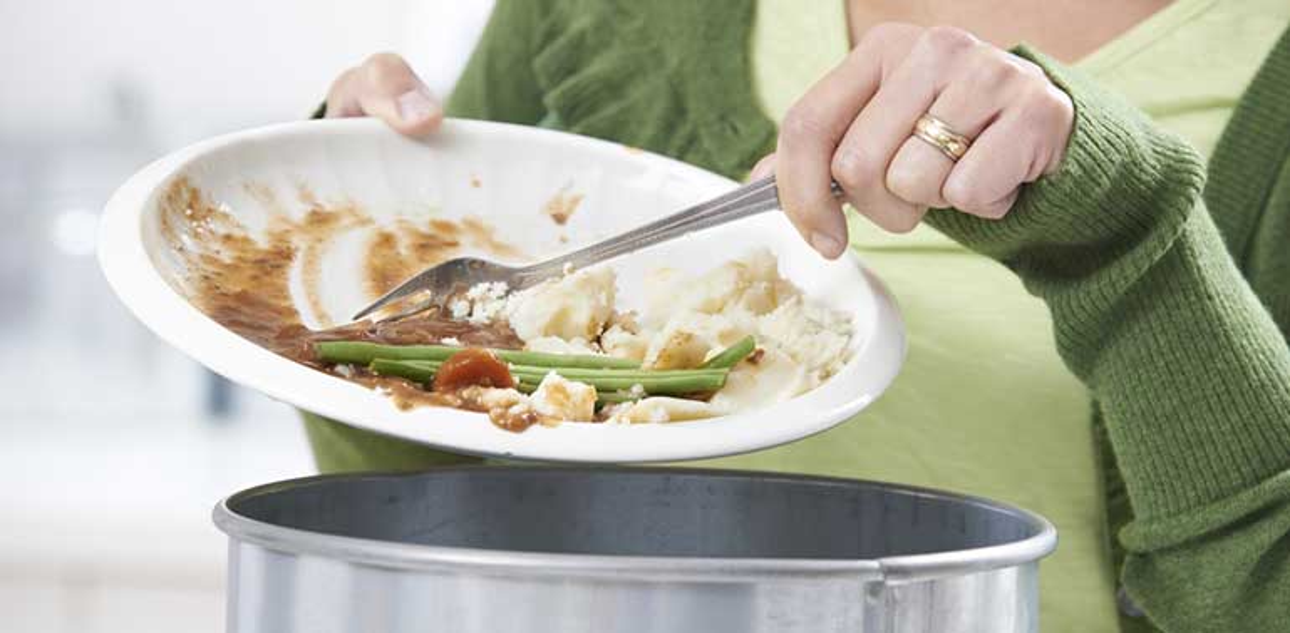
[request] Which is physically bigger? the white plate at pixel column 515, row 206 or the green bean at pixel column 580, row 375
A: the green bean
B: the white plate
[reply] B
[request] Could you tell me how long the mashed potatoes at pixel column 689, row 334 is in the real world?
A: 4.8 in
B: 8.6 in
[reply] A
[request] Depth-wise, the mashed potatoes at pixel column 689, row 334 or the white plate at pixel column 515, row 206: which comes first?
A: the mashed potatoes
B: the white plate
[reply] A
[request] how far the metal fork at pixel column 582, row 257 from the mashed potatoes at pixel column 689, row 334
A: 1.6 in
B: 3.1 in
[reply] B
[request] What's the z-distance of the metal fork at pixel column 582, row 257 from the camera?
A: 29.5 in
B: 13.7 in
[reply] A
